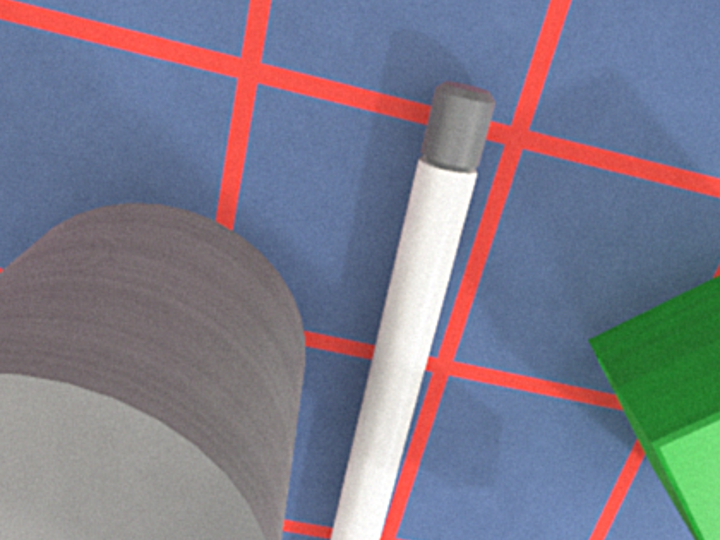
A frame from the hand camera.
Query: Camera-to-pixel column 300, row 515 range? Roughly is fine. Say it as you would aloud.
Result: one hundred thirty-six millimetres
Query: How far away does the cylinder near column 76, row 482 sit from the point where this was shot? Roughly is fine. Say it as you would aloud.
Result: seventy millimetres
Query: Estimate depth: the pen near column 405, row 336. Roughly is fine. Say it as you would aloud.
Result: one hundred twelve millimetres
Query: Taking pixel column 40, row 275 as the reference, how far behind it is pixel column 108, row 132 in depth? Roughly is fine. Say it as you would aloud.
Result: twenty-two millimetres
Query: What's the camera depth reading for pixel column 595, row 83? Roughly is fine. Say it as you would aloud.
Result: one hundred seven millimetres
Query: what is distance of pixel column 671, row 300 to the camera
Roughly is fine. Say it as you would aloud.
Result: one hundred eighteen millimetres
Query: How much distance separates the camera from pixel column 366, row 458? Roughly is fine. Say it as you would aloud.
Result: one hundred twenty-one millimetres
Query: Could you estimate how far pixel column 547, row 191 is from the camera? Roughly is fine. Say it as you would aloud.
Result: one hundred thirteen millimetres
